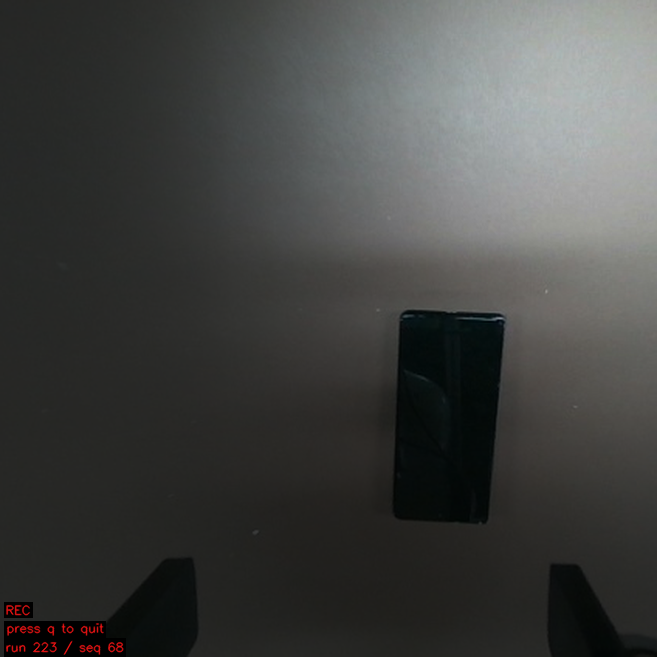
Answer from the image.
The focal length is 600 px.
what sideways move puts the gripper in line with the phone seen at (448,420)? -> Probably 3.5 centimetres right.
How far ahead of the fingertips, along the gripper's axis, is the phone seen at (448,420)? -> Around 26.3 centimetres to go.
